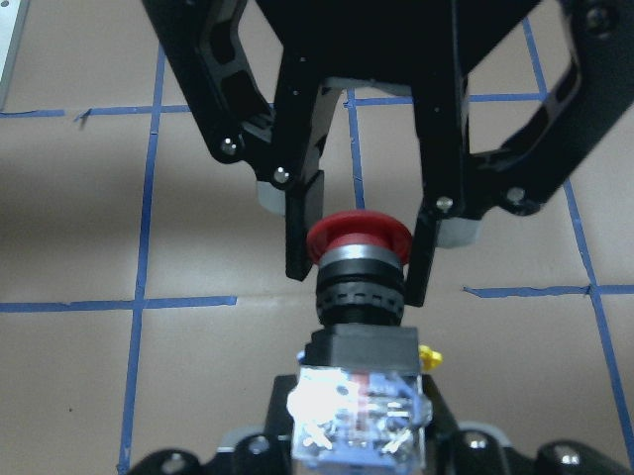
Based on this photo, what's the distance between the spot at (182, 456) and the spot at (588, 173)? Give it in cm.
=> 55.8 cm
In this image, which is closer: the spot at (182, 456) or the spot at (549, 73)?
=> the spot at (182, 456)
how about the spot at (25, 76), is it farther than 40 cm from the camera
=> yes
How far is the spot at (325, 302) from where the picture was taken? Give it in cm.
=> 15.4 cm
